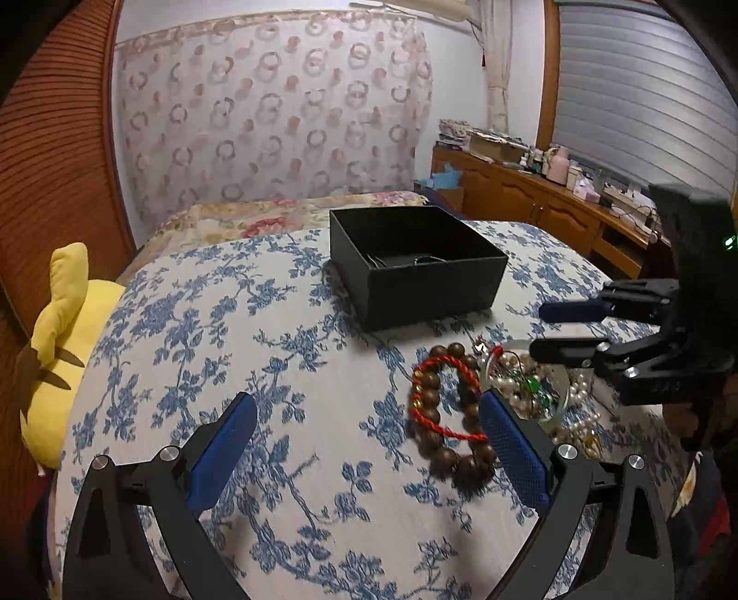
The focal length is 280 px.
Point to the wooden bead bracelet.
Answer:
(443, 416)

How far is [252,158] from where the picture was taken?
164.8 centimetres

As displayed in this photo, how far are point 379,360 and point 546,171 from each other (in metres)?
1.89

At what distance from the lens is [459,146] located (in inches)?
71.91

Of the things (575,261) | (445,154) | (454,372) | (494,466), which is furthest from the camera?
(445,154)

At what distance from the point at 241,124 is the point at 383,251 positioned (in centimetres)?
188.8

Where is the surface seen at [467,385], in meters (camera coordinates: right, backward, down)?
(0.064, -0.173, 0.046)

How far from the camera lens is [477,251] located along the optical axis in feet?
0.84

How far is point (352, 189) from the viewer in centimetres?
205.8

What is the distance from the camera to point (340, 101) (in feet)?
5.22

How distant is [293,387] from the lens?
17.8 cm

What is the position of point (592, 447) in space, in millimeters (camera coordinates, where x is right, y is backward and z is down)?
(156, -136, 94)

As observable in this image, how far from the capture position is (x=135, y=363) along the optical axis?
176mm

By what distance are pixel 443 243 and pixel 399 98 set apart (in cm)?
204.6

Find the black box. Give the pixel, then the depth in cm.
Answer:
(415, 273), 19.8 cm

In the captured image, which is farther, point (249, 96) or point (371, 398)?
point (249, 96)

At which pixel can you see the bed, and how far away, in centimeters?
(286,369), 18.9 centimeters

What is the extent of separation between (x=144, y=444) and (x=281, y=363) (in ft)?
0.39

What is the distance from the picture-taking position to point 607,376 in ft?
0.36

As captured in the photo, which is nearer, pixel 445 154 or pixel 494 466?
pixel 494 466
